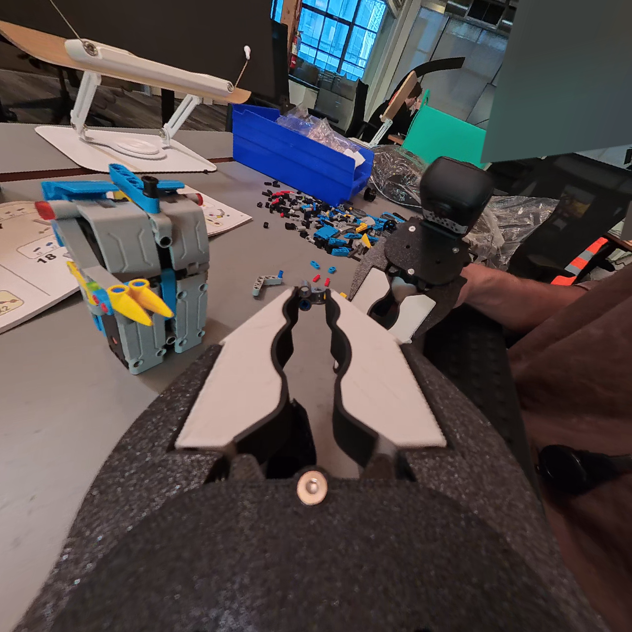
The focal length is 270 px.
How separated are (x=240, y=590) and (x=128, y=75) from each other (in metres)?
0.492

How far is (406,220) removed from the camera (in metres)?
0.662

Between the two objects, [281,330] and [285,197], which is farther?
[285,197]

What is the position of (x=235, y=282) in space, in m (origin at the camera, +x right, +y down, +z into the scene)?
(-0.089, -0.037, 0.294)

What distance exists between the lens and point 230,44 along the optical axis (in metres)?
0.417

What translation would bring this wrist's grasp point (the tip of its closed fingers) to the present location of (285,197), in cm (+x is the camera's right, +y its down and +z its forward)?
(-6.0, -21.9, 37.3)

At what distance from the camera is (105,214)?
0.123 m

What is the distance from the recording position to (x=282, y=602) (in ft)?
0.127

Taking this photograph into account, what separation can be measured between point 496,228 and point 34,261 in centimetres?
108.9

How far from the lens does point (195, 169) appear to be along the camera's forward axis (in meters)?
0.484

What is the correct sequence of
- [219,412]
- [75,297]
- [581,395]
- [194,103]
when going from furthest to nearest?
1. [194,103]
2. [581,395]
3. [75,297]
4. [219,412]

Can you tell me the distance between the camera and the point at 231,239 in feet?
1.166

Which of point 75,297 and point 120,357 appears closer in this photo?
point 120,357

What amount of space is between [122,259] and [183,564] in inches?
5.31

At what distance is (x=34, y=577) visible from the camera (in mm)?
112

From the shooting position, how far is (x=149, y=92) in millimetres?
3627

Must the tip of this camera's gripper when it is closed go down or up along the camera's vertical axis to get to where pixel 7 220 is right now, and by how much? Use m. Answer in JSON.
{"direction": "up", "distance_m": 0.069}

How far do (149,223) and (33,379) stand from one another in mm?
129

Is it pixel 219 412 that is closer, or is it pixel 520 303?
pixel 219 412

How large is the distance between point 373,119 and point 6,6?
3.435m

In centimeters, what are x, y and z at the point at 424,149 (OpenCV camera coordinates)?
(52.3, -80.4, 127.8)

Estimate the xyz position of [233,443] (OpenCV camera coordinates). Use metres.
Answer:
(-0.020, 0.030, 0.063)

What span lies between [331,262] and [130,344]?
28.8cm

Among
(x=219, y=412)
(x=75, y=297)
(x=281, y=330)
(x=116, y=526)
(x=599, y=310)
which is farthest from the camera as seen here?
(x=599, y=310)

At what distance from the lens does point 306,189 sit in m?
0.581

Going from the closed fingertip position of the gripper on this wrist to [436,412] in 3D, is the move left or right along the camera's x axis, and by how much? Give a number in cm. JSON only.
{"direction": "right", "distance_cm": 3.2}

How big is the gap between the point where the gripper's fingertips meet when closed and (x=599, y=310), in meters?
0.318
